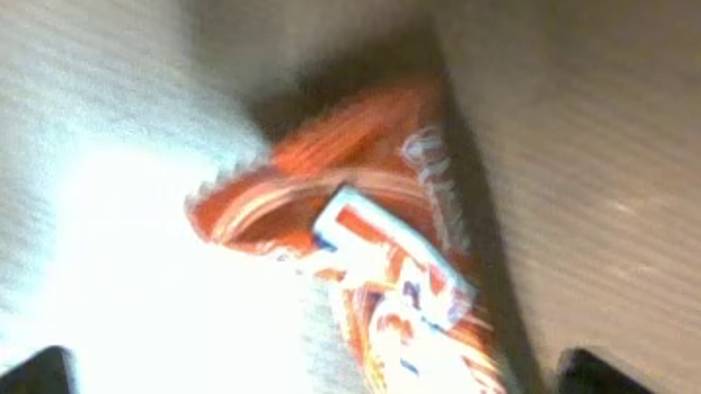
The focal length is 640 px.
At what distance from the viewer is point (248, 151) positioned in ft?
0.483

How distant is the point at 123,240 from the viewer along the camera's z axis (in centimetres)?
15.3

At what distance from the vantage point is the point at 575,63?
0.478 feet

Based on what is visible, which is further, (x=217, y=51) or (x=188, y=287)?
(x=188, y=287)

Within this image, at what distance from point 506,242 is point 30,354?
12.6 cm

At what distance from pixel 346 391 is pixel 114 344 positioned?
0.062 meters

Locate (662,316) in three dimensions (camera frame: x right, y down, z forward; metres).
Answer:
(0.081, 0.031, 0.172)

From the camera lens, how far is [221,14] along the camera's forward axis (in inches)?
5.33

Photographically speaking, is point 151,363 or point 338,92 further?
point 151,363

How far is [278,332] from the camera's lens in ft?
0.542

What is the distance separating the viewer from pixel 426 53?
14.2cm

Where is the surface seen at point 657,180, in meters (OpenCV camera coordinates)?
(0.074, -0.004, 0.158)

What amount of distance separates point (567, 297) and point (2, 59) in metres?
0.148

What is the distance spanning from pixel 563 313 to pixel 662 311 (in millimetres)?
26

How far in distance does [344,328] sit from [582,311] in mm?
62

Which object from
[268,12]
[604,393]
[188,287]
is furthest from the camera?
[188,287]

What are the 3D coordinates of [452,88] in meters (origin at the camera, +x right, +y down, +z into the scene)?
(0.023, -0.025, 0.146)

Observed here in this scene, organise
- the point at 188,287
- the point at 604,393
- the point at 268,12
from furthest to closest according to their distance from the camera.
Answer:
the point at 188,287
the point at 268,12
the point at 604,393

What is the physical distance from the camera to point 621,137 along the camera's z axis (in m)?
0.153

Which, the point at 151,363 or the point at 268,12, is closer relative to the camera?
the point at 268,12

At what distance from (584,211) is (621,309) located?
3.1 cm

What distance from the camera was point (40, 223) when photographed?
5.88 inches

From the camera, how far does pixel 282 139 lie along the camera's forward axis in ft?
0.481
